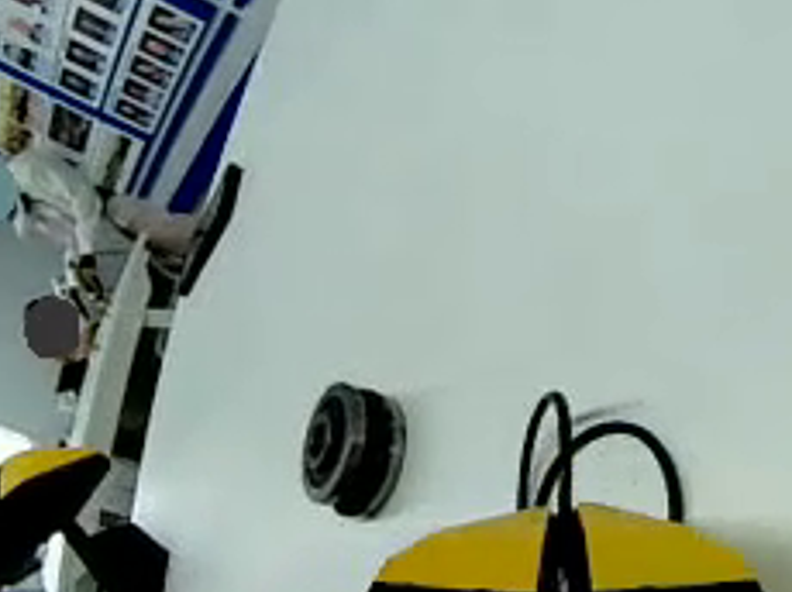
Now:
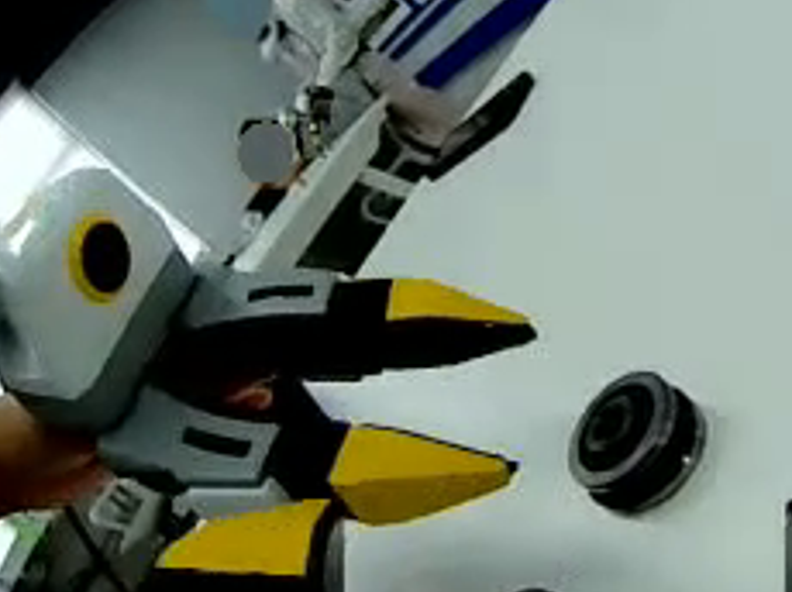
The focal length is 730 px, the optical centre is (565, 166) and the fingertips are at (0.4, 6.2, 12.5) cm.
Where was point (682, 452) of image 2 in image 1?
[386, 444]
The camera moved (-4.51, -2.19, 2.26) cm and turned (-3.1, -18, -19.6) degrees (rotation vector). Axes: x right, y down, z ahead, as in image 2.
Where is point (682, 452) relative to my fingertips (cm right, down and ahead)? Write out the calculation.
Same point in image 1: (386, 444)
Lens distortion: too large to triangulate
Depth ≈ 19.7 cm
Right of the camera ≈ 3.4 cm
Down from the camera ≈ 8.3 cm
From the fingertips = (right, down, depth) - fingertips = (3.4, 8.3, 19.7) - (0.4, 6.2, 12.5) = (3.0, 2.1, 7.2) cm
If I closed now, would that point be between the fingertips? no
